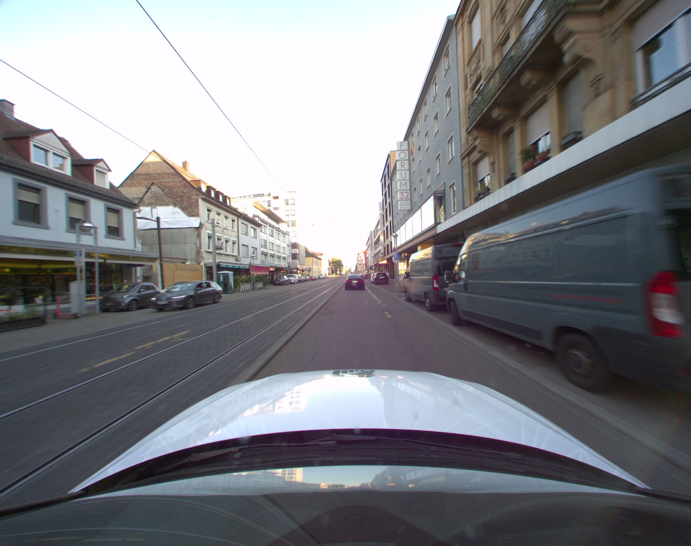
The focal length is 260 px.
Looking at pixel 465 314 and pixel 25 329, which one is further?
pixel 25 329

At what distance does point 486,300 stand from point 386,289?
59.2 ft

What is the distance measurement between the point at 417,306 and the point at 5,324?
1496 centimetres

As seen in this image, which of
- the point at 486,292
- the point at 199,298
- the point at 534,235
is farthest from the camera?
the point at 199,298

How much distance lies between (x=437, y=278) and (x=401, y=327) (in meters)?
2.92

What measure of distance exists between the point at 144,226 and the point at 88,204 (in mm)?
12841

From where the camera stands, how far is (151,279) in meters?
26.8

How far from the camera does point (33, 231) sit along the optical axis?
13332 millimetres

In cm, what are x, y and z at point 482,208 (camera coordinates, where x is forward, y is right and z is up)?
(961, 492, 232)

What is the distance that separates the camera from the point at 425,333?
6.42 m

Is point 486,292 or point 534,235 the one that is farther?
point 486,292

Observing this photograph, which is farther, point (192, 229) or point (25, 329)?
point (192, 229)

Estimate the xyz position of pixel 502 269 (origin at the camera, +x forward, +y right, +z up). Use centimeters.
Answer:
(474, 280, 3)

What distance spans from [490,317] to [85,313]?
17.3 m

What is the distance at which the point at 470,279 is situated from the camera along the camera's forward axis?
238 inches

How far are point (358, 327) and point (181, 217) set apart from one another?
28.7m

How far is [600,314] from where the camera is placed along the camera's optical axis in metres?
2.89

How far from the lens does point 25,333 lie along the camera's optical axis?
892 cm

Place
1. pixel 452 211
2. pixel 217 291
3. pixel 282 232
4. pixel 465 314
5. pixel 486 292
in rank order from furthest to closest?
pixel 282 232
pixel 452 211
pixel 217 291
pixel 465 314
pixel 486 292

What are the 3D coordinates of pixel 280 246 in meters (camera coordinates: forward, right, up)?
(59.14, -16.04, 5.60)

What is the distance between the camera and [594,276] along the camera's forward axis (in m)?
2.95

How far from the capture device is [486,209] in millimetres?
9637

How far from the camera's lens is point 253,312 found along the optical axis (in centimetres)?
1051
